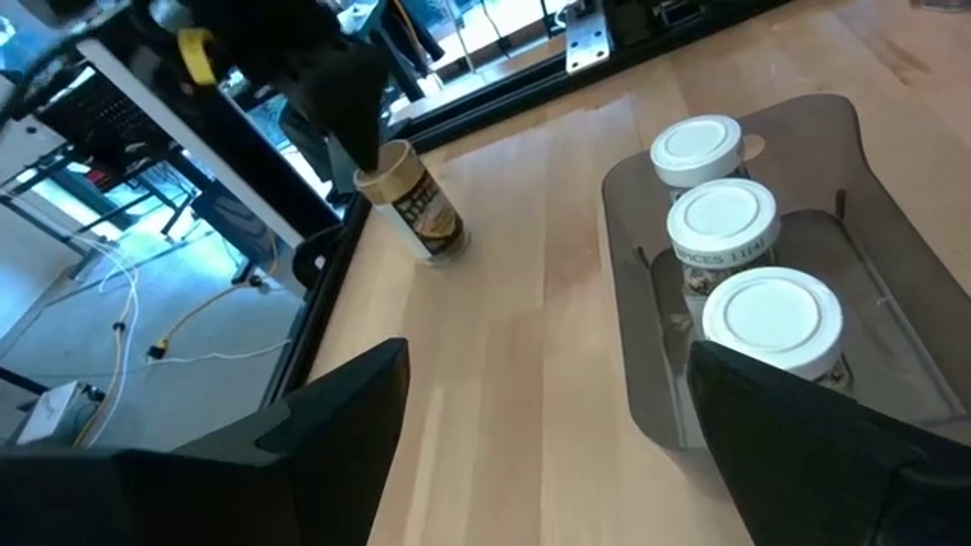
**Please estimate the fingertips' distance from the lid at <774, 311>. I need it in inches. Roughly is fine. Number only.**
4

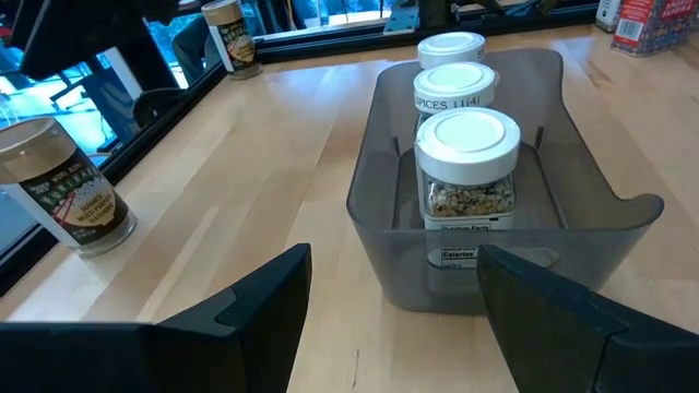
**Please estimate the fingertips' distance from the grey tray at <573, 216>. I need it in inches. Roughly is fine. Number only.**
8

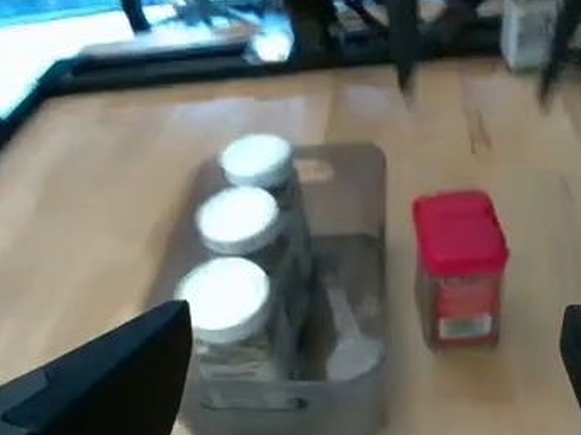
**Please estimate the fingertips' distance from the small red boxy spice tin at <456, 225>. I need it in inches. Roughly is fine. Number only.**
9

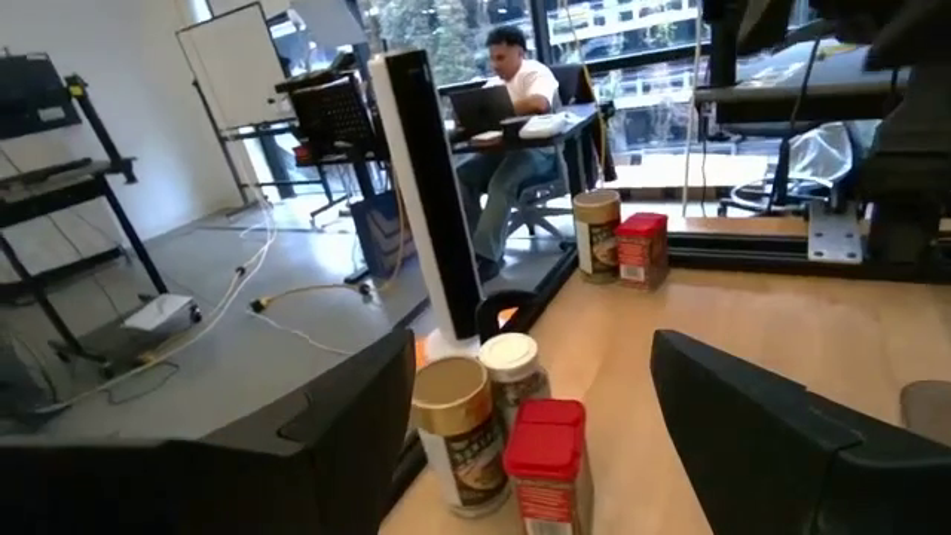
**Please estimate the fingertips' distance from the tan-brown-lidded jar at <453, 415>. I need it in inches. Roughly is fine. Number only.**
9

